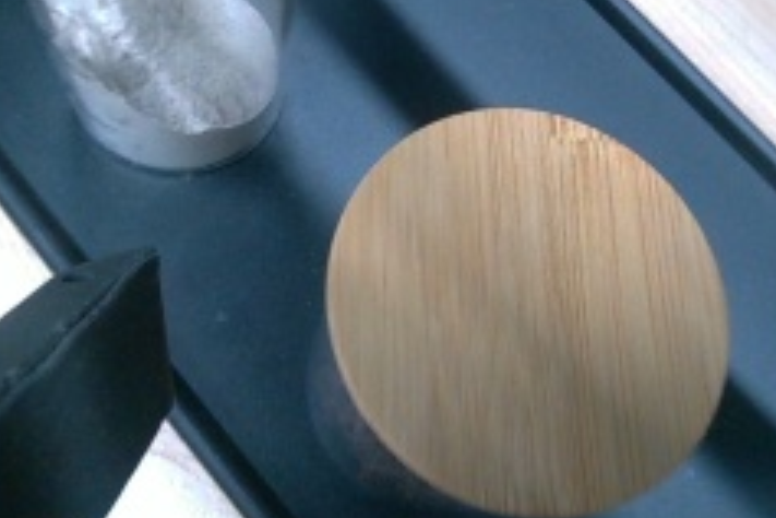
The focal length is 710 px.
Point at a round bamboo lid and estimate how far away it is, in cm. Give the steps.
Location: (525, 299)
Edge pixels: (377, 166), (676, 465)
Span in the image = √((676 - 377)² + (465 - 166)²) = 423 px
Actual span ≈ 6.6 cm
Depth = focal length · actual span / span in the image = 710 · 6.6 / 423 = 11.1 cm
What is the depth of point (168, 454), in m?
0.19
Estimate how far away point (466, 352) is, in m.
0.11
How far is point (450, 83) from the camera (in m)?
0.23
